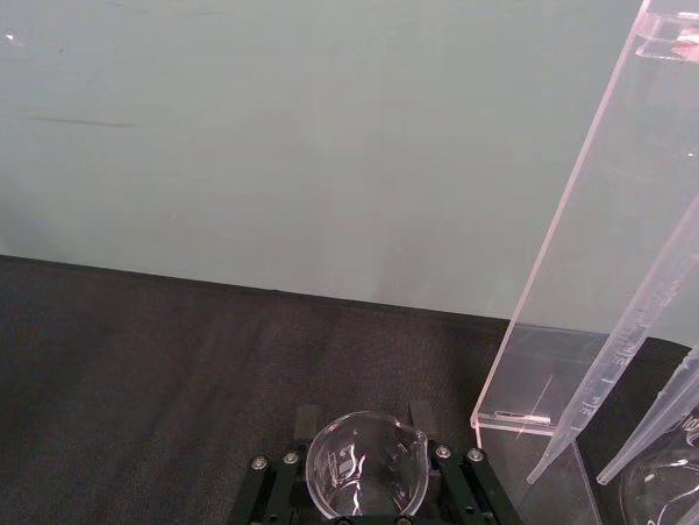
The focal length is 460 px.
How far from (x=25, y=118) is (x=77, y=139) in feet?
0.201

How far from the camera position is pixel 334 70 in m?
0.465

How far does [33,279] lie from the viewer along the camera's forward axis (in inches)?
10.95

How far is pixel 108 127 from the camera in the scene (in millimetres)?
533

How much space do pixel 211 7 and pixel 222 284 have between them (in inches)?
12.09

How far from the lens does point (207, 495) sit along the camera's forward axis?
0.624ft

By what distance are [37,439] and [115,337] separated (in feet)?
0.201

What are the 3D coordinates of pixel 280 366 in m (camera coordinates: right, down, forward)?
(-0.036, 0.055, 0.242)

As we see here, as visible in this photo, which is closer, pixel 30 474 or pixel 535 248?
pixel 30 474

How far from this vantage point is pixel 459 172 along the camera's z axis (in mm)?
523

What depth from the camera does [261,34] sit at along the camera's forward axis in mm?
451

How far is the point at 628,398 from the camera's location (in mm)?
236

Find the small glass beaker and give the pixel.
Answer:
[364, 473]

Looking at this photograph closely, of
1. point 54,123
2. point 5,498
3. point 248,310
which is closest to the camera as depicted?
point 5,498

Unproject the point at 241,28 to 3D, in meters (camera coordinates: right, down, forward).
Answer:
(-0.107, -0.231, 0.449)

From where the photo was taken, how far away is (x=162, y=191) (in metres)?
0.584

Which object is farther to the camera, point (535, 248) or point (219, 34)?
point (535, 248)

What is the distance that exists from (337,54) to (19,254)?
565 mm
